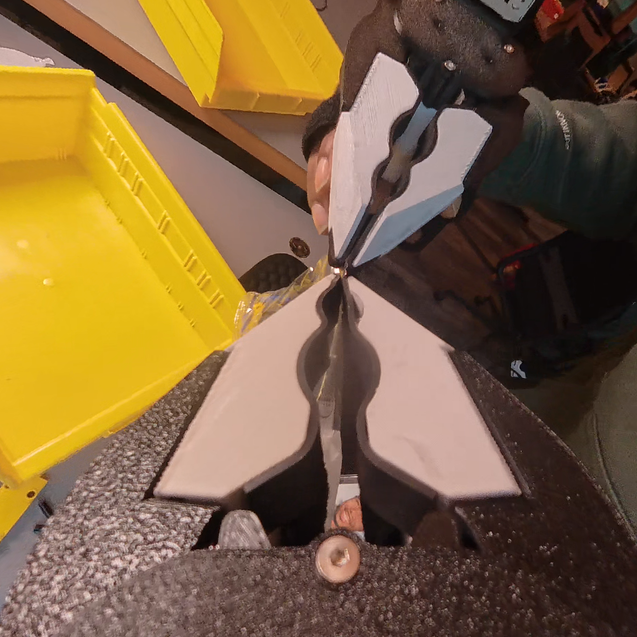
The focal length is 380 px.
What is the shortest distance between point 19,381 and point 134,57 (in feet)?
1.278

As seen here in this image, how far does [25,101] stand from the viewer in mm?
358

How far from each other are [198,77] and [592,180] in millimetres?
441

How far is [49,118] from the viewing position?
15.19 inches

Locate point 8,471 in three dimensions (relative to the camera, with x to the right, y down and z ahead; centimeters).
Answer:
(-19.4, 9.7, 25.8)

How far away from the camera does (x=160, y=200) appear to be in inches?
15.13

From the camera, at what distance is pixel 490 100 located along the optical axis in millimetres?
177

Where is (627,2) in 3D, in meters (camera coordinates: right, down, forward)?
(4.063, -4.141, 4.617)

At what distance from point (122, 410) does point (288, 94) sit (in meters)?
0.444

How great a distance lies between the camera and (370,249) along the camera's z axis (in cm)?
14.6

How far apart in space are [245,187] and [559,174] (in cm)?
41.0

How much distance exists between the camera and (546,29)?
3.407m

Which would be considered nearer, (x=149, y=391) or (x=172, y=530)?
(x=172, y=530)

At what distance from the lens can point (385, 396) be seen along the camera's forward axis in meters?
0.083

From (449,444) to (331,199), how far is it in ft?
0.372

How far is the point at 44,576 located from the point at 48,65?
1.862ft

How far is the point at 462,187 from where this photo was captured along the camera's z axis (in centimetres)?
15.9

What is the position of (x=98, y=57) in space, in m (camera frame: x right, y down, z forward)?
(-0.277, -0.335, 0.511)

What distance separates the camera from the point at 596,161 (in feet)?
0.945

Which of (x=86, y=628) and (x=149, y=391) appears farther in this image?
(x=149, y=391)
